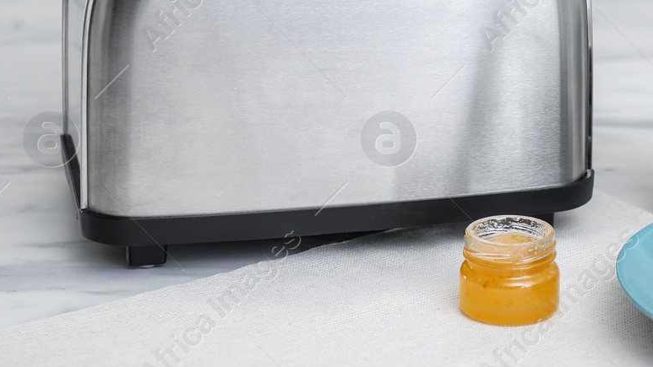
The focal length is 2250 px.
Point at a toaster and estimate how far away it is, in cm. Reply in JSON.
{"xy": [321, 58], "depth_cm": 110.9}
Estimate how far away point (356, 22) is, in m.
1.111
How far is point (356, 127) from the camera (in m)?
1.122
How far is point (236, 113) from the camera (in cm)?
110.7
